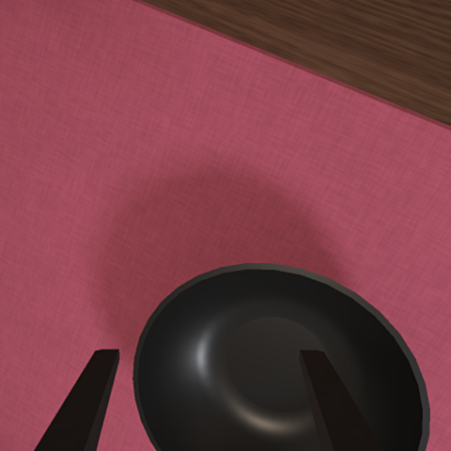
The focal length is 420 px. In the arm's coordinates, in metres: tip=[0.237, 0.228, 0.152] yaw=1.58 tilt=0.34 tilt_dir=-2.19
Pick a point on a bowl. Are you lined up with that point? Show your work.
Bowl: pixel (250, 366)
Going straight down, the gripper lands at: (254, 274)
Gap right in the picture ~ -0.005 m
Gap up in the picture ~ -0.064 m
Picture right, in the arm's axes = (cos(yaw), sin(yaw)) = (cos(1.58), sin(1.58)) = (-0.009, 1.000)
Picture up, in the arm's axes = (-sin(yaw), cos(yaw)) = (-1.000, -0.009)
Move = gap right * picture right + gap up * picture up = -0.005 * (-0.009, 1.000) + (-0.064) * (-1.000, -0.009) = (0.064, -0.004) m
Target = tip + move = (0.237, 0.228) + (0.064, -0.004) = (0.301, 0.224) m
Length of the move = sqrt(0.064**2 + (-0.004)**2) = 0.064 m
Lined up (within 0.02 m)? 0.064 >= 0.02, so no
